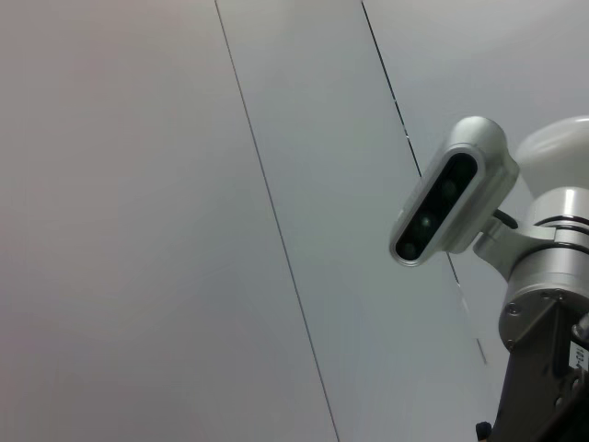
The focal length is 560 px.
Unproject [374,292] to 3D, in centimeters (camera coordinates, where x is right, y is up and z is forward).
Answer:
(11.5, -9.2, 75.1)

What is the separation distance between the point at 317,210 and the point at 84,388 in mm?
373

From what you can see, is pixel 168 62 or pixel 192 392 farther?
pixel 168 62

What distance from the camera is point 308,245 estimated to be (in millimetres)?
686

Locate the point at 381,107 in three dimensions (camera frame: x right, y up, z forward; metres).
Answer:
(0.154, 0.193, 0.929)

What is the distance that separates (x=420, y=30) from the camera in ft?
3.067

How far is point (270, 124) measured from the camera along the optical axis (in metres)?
0.707

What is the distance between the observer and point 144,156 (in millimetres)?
549

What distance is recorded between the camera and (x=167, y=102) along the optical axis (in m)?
0.593

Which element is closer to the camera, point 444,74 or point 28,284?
point 28,284

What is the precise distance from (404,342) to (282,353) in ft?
0.765

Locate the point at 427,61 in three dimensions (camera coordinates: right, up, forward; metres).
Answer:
(0.228, 0.267, 0.928)

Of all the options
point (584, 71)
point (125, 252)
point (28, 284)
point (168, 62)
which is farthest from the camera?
point (584, 71)

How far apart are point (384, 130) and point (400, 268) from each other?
0.237m

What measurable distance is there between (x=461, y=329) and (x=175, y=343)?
1.747ft

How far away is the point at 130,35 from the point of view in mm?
585

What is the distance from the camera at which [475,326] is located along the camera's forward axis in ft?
2.947

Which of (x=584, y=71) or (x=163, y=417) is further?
(x=584, y=71)

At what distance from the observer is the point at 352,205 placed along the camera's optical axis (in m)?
0.779

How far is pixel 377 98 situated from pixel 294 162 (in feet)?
0.928

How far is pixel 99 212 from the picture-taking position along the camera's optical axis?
494 millimetres

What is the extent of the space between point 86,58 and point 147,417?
332 millimetres

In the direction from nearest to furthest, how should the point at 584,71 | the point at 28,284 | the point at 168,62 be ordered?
the point at 28,284, the point at 168,62, the point at 584,71
